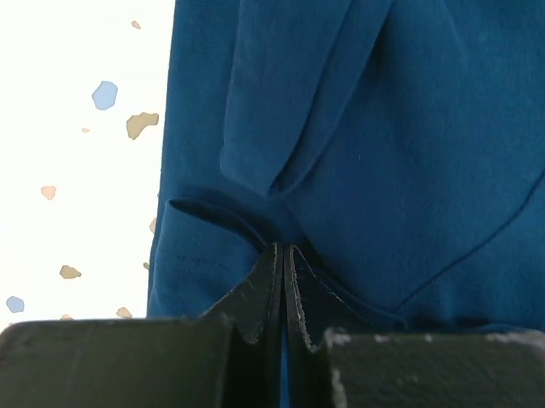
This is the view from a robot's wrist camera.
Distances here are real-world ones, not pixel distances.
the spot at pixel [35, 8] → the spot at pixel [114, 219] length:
102 millimeters
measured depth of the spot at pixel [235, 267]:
159 millimeters
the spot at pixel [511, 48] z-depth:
117 millimeters
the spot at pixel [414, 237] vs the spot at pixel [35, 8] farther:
The spot at pixel [35, 8]
